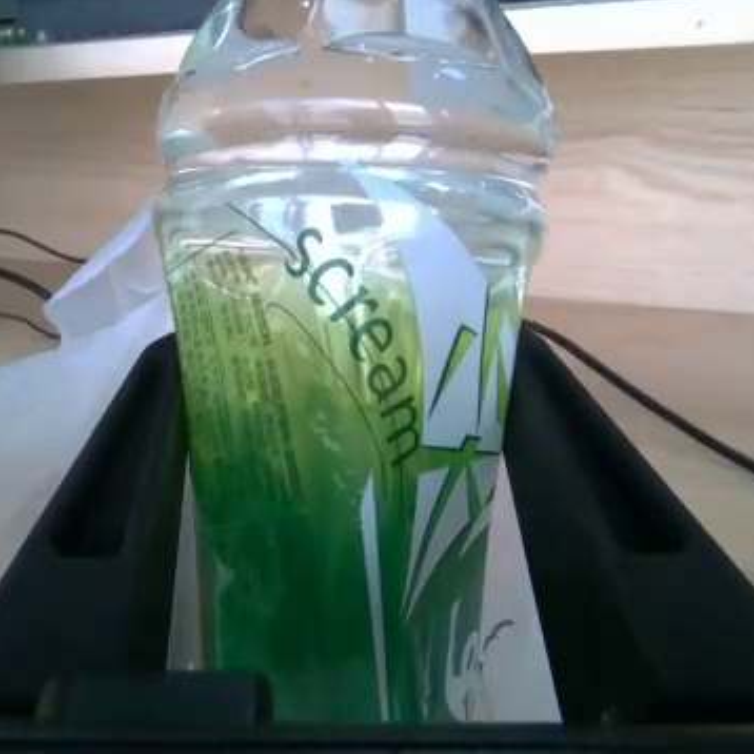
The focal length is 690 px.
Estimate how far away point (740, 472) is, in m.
0.282
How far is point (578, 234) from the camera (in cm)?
40.9
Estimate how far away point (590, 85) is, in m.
0.370
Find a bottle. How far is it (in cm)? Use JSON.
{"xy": [354, 123], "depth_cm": 9.2}
